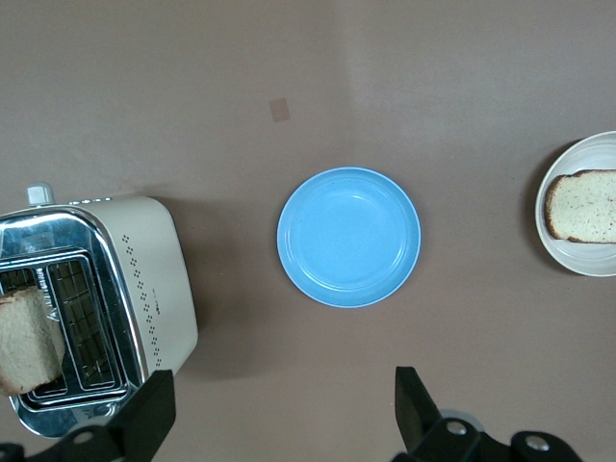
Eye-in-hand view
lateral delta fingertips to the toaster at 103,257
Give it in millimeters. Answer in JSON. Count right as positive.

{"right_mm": -196}

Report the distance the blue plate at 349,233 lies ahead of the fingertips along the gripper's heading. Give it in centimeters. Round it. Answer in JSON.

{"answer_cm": 37}

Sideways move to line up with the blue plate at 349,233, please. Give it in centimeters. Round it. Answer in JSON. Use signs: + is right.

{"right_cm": 6}

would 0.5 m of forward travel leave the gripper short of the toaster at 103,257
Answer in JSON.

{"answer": false}

